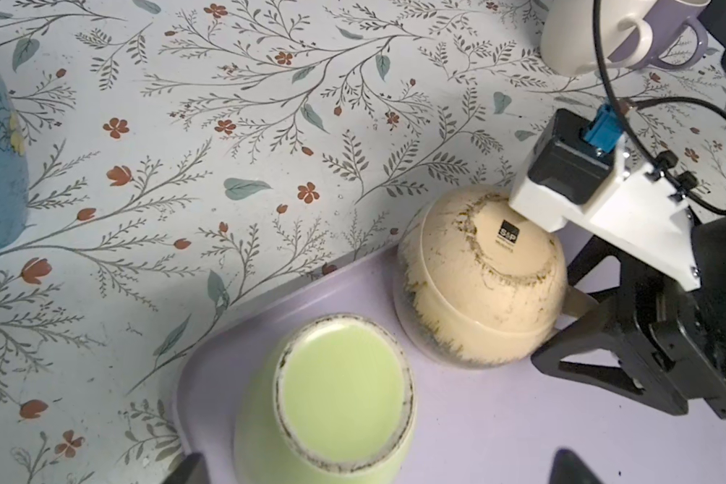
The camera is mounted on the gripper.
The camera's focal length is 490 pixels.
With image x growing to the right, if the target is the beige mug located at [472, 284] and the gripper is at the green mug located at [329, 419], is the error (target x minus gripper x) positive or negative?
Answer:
positive
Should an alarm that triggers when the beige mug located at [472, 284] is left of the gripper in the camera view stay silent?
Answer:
yes
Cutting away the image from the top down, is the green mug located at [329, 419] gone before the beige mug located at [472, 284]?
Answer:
no
